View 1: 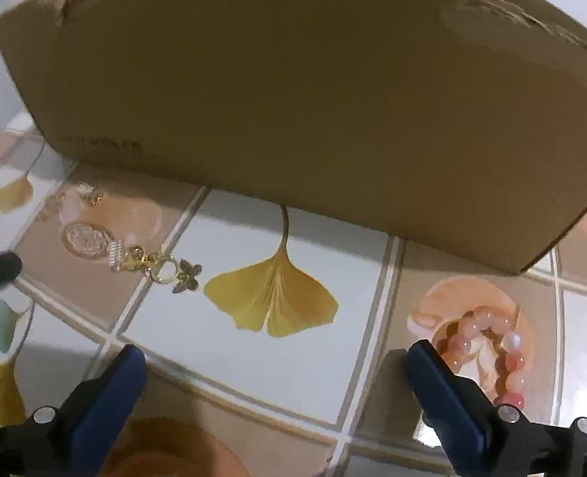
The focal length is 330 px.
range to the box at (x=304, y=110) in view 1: 98mm
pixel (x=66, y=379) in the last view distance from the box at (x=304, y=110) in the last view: 129mm
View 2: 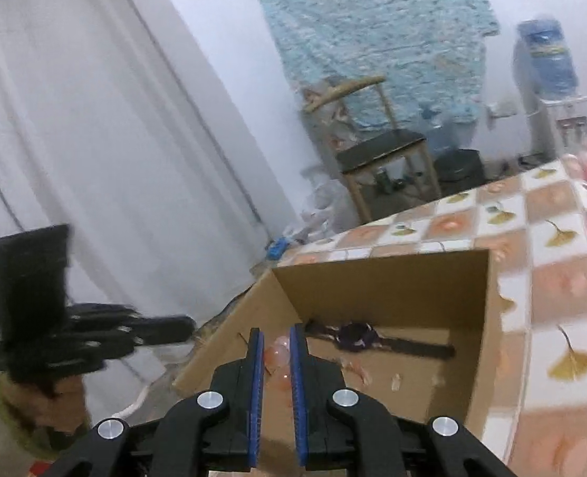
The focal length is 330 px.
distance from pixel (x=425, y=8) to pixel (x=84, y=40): 1708mm
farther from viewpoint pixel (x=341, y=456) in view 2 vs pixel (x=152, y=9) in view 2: pixel (x=152, y=9) in view 2
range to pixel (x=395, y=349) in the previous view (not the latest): 106mm
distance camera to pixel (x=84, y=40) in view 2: 1120mm
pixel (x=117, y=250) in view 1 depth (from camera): 126mm
